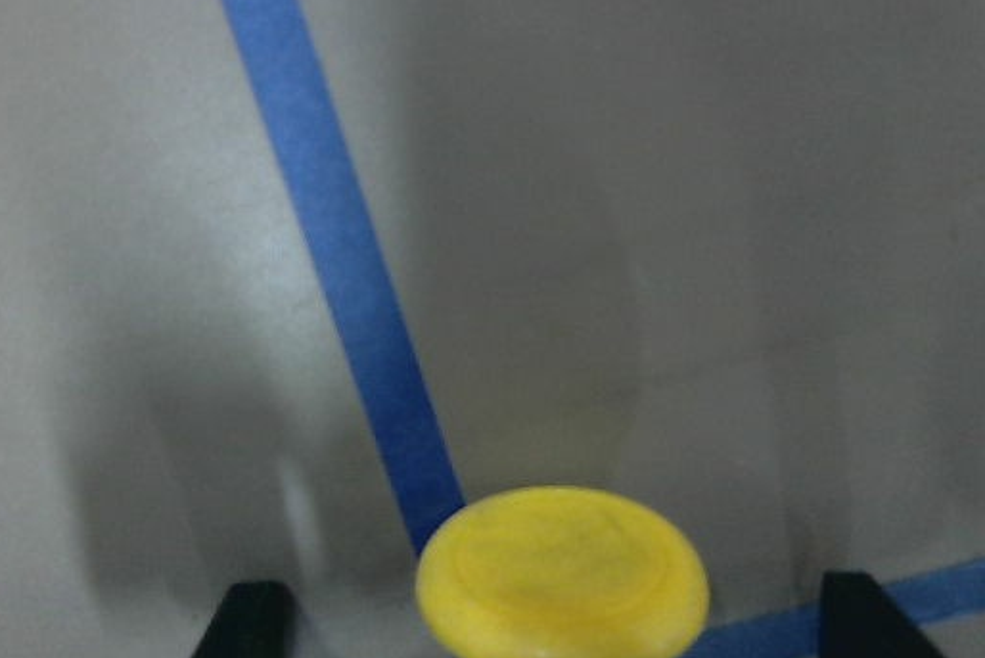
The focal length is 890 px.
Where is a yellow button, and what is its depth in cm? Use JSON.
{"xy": [564, 591], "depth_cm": 11.5}
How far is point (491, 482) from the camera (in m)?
0.140
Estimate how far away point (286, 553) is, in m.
0.142
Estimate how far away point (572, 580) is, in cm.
11.6
